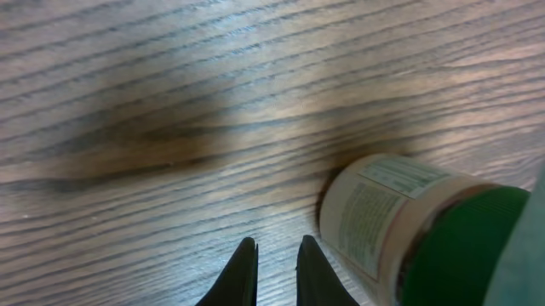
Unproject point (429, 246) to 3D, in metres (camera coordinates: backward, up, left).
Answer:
(-0.090, -0.030, -0.051)

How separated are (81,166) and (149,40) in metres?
0.057

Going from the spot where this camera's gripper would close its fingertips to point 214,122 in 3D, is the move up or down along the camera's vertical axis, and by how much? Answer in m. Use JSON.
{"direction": "up", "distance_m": 0.047}

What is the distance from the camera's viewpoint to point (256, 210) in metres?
0.135

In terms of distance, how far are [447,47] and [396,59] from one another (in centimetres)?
3.3

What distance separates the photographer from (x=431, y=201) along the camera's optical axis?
0.324 feet

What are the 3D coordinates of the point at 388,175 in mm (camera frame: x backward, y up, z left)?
(-123, -10, -51)

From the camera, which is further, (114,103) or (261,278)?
(261,278)

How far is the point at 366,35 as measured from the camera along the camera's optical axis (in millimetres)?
133

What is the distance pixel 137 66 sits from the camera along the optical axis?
10.9 centimetres

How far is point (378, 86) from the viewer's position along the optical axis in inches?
5.53

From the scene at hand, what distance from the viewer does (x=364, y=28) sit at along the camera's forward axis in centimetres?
13.2

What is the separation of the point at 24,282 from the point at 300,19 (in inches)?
6.33

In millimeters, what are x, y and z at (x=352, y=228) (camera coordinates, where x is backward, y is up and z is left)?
(-120, -32, -34)

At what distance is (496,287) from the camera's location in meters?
0.075

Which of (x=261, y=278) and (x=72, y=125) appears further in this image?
(x=261, y=278)

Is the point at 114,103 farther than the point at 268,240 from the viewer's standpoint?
No

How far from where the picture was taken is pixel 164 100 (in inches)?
4.47

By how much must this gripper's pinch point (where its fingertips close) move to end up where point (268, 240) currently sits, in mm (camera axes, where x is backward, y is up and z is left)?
(-45, -10, 1)

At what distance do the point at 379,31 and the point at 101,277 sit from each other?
0.172 meters

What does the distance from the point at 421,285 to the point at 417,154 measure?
0.288 feet

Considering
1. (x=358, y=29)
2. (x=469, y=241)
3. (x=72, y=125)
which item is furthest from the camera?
(x=358, y=29)

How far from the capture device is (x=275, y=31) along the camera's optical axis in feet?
0.396

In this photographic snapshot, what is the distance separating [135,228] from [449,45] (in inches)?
7.16

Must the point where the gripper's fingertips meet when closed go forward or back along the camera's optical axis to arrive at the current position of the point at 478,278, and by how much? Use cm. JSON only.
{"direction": "back", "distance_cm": 1.7}

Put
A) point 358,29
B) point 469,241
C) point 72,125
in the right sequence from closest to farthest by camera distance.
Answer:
point 469,241 → point 72,125 → point 358,29

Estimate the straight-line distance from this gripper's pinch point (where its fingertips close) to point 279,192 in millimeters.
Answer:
44
